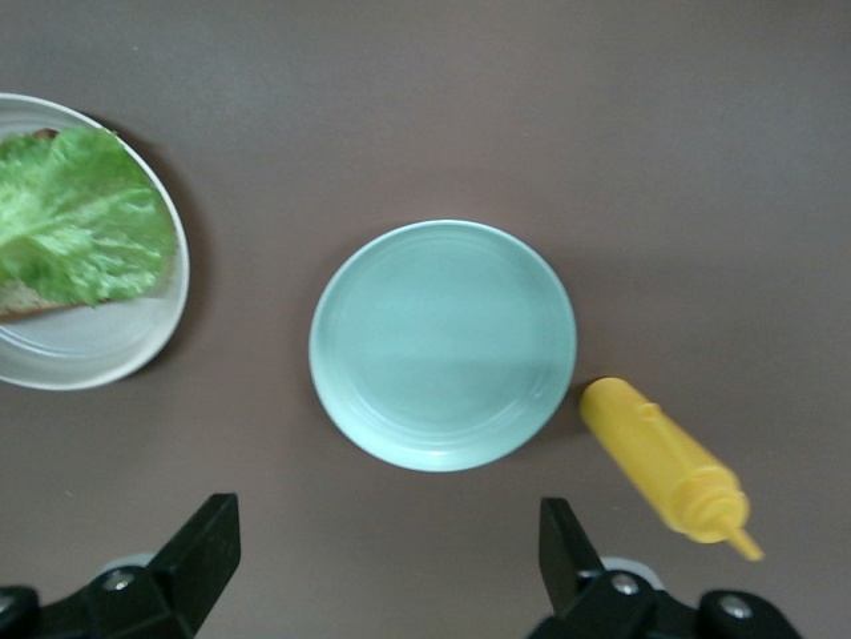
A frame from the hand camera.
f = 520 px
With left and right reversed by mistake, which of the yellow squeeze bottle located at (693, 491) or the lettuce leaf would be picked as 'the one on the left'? the yellow squeeze bottle
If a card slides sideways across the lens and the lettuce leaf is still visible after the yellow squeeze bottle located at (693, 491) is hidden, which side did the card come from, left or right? right
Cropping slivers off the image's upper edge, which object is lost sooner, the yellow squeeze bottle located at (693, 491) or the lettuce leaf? the lettuce leaf
